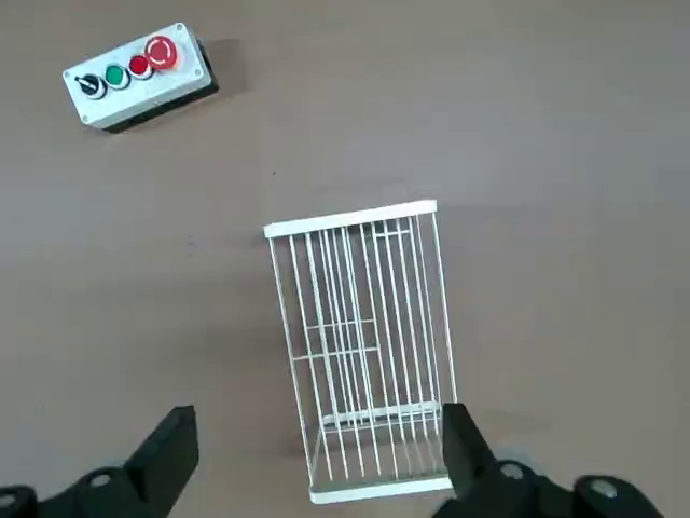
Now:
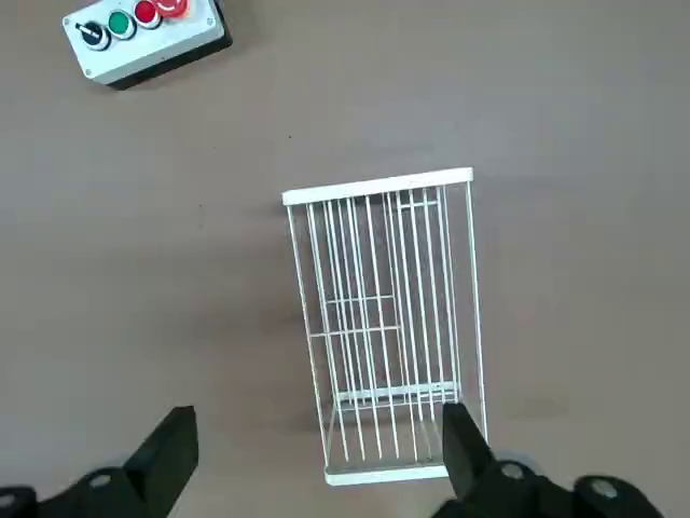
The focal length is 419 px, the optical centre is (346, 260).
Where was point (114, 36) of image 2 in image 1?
[110, 86]
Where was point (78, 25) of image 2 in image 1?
[77, 78]
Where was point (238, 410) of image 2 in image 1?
[225, 436]
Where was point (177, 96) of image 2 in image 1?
[167, 138]
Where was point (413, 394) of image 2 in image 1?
[394, 415]
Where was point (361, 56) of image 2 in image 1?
[336, 101]
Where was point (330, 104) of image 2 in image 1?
[309, 143]
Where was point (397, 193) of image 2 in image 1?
[372, 224]
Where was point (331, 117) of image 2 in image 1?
[310, 155]
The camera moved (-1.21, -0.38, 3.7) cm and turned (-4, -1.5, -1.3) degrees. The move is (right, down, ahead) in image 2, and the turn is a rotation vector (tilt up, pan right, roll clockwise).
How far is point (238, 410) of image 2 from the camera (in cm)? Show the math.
Match in image 1: (225, 436)
Lens distortion: small
Without the rotation = (225, 436) rotated by (4, 1.5, 1.3) degrees = (236, 399)
Shift in y = 399 − 410 = -11 px
Pixels from centre = 399 − 260 = 139 px
Depth = (focal length × move down − pixels from centre × move ahead) ÷ shift = (419 × (-0.38) − 139 × 3.7) ÷ (-11) = (-159.22 − 514.3) ÷ (-11) = -673.52 ÷ (-11) = 61.2 cm
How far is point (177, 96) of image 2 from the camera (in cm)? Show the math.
Match in image 1: (167, 138)
Lens distortion: small
Without the rotation = (167, 138) rotated by (4, 1.5, 1.3) degrees = (179, 103)
Shift in y = 103 − 96 = 7 px, too small to triangulate
Depth ≈ 54.9 cm
